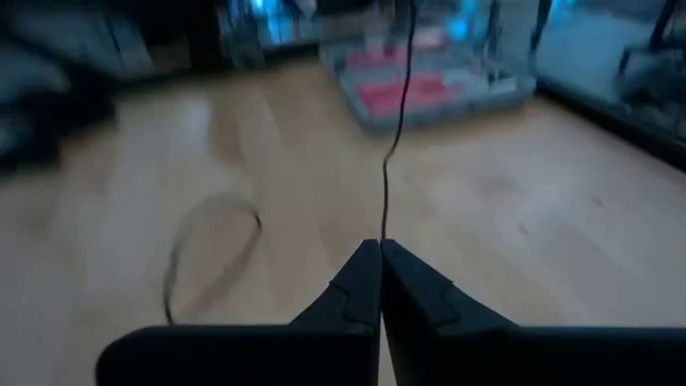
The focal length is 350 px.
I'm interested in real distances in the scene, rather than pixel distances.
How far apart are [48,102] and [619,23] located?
12.724 feet

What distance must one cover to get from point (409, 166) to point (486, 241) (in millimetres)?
105

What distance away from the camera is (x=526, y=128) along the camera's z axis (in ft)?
1.187

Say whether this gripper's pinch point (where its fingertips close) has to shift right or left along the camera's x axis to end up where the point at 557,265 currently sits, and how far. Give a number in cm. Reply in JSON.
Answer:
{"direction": "right", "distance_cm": 13.0}

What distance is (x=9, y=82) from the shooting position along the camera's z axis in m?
0.449

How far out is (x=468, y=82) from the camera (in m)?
0.414

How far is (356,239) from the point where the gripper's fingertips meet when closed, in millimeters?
153

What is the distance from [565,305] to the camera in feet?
0.679

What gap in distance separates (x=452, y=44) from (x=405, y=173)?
0.979ft

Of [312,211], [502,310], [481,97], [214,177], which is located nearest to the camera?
[502,310]

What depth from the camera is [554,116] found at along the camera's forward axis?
0.377 metres

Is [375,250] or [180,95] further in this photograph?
[180,95]

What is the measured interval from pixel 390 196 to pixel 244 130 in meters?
0.204

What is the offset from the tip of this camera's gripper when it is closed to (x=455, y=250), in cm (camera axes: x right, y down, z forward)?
(6.6, 2.1, 13.6)

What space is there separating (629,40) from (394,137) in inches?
128.06

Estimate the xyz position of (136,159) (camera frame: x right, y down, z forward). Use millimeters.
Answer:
(-226, -38, 374)

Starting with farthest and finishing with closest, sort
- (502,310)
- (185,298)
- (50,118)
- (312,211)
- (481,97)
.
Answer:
(50,118), (481,97), (312,211), (185,298), (502,310)

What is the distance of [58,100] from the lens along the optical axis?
43.8 centimetres

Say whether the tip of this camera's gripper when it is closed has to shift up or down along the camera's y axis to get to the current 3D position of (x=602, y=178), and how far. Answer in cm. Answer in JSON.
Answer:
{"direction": "up", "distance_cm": 3.2}

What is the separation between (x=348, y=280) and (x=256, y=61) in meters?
0.534

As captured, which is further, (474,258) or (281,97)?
(281,97)

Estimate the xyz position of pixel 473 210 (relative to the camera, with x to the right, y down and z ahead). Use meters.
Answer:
(0.101, 0.013, 0.275)

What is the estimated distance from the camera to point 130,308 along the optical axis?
23.0 cm

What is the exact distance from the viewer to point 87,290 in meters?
0.243

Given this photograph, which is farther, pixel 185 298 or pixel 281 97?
pixel 281 97

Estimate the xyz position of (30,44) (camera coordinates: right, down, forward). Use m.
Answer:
(-0.410, -0.194, 0.449)

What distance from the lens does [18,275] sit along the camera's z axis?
0.260 metres
